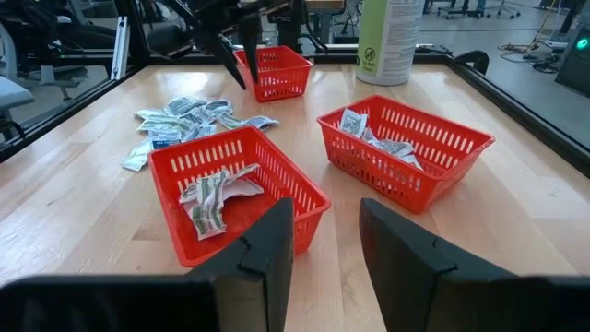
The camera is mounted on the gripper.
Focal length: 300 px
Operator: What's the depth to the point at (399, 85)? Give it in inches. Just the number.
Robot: 22.2
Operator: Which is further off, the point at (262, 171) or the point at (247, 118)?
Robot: point at (247, 118)
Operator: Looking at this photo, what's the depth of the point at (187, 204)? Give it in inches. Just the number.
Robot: 11.0
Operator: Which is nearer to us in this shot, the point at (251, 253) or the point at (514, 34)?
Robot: point at (251, 253)
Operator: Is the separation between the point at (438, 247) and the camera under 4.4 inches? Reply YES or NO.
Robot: YES
